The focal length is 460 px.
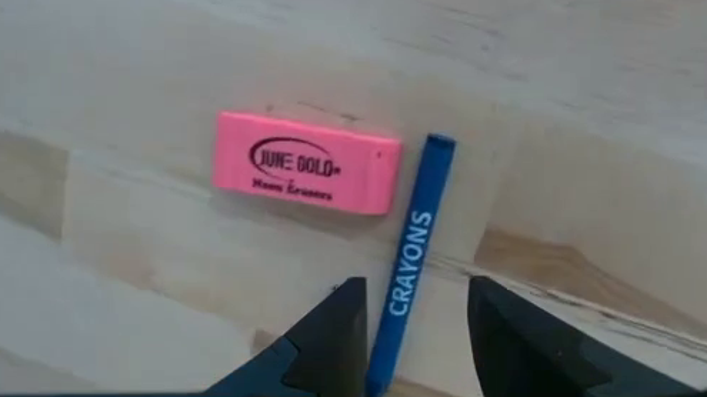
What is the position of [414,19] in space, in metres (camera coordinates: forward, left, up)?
(0.116, -0.015, 0.044)

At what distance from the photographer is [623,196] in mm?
115

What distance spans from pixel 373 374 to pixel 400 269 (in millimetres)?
37

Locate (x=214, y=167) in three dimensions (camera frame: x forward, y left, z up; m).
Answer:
(0.135, 0.039, 0.009)

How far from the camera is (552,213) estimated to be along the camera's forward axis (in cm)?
12.0

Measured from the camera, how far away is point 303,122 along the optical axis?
128mm

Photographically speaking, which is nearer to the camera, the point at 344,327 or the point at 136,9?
the point at 344,327

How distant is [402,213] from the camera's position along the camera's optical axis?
12.9 cm

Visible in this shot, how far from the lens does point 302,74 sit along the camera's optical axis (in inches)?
4.93

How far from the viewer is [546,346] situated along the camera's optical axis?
68 mm

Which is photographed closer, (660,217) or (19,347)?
(660,217)

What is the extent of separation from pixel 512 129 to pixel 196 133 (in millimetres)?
87

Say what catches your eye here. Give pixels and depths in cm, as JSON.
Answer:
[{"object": "blue crayon", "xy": [409, 250], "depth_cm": 12.6}, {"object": "pink eraser", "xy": [309, 162], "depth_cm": 12.8}]

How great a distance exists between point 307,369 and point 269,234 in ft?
0.257

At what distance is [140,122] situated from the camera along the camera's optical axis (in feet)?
0.452

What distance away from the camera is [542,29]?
4.35 inches

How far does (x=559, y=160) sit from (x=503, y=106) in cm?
2.0
